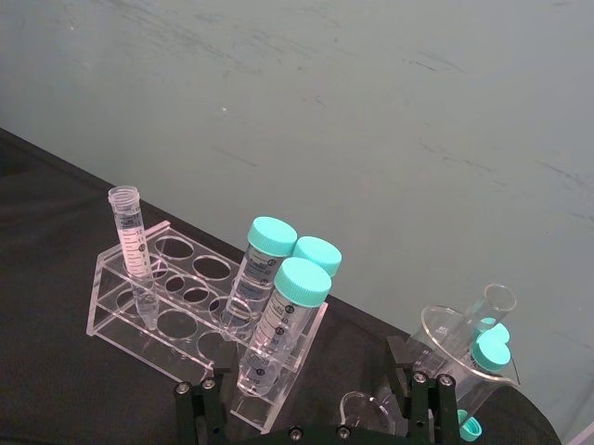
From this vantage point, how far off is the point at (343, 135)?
~27.3 in
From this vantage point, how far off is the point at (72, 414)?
~9.5 in
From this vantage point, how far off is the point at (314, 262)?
~9.4 in
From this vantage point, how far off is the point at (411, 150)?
~26.2 in
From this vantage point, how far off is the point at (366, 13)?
~24.1 in
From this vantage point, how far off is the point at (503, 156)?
~24.4 in
